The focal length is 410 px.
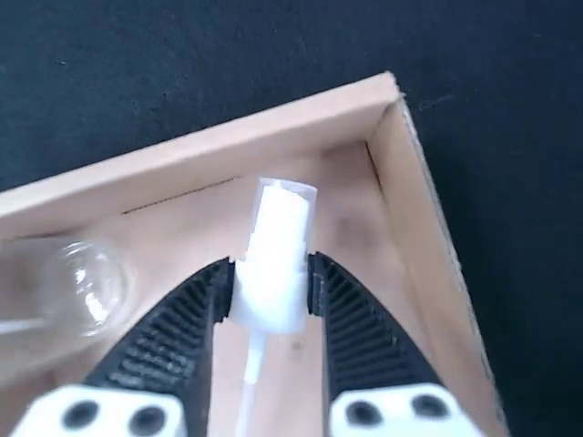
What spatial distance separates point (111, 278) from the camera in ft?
0.542

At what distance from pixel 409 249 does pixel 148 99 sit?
0.381ft

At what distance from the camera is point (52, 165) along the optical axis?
0.169m

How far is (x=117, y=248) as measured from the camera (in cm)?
16.5

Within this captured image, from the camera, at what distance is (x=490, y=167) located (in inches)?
6.15

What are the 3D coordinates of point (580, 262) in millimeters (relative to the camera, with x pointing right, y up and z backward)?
(110, -19, -155)

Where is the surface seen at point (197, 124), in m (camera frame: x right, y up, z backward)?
(-0.035, 0.035, -0.164)

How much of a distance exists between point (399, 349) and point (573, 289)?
0.103 meters

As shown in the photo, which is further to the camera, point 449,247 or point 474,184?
point 474,184

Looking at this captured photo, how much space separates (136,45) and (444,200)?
0.443ft

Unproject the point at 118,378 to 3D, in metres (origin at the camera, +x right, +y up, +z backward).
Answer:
(-0.034, -0.034, -0.084)

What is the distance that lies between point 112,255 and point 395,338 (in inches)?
4.64

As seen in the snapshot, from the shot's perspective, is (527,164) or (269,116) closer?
(269,116)

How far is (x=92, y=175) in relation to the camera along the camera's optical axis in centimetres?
12.1

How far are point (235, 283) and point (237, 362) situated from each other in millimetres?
54

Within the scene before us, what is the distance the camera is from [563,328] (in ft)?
0.510

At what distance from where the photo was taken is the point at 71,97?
6.61 inches

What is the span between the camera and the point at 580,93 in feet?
0.501

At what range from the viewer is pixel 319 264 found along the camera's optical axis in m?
0.122

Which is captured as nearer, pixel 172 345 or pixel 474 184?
pixel 172 345

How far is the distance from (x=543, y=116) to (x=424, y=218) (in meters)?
0.073
